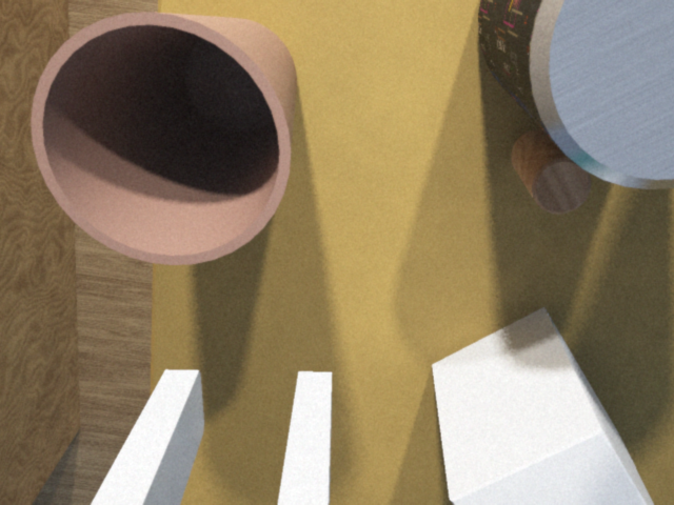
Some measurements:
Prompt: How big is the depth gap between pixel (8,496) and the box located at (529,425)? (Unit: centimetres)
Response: 79.1 cm

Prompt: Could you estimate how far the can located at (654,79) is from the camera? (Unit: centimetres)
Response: 17.2 cm

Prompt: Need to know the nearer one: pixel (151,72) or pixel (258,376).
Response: pixel (151,72)

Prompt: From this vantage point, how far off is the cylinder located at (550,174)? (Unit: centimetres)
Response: 24.8 cm

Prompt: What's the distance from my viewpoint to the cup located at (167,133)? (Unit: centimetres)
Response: 25.9 cm

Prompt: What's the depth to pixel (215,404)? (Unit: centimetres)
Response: 35.2 cm

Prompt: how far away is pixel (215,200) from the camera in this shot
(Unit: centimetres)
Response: 23.1 cm

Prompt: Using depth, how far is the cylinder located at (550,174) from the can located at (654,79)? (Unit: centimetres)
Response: 7.8 cm

